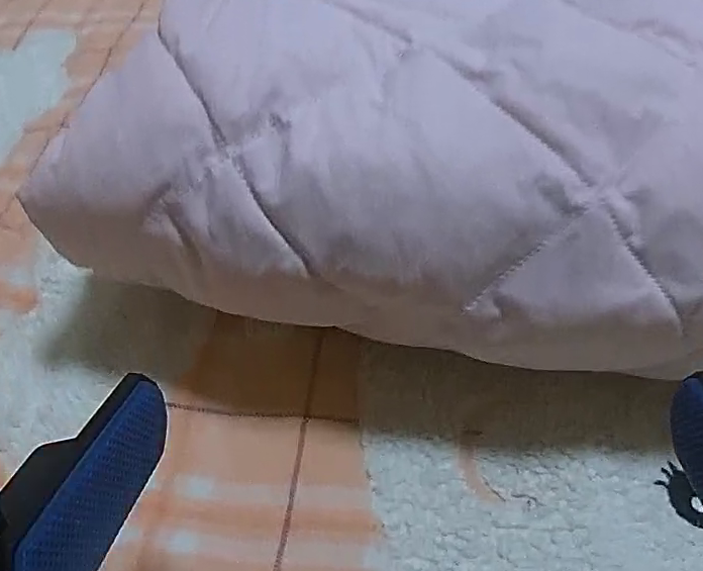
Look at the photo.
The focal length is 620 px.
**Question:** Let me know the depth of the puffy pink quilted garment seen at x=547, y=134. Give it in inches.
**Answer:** 6.6

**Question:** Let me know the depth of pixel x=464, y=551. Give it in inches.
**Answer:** 7.3

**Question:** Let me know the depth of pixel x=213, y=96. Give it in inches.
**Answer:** 6.5

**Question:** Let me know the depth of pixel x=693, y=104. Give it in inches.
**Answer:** 6.8

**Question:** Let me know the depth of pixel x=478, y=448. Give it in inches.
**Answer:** 8.1

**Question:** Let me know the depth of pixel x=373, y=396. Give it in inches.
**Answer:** 8.5

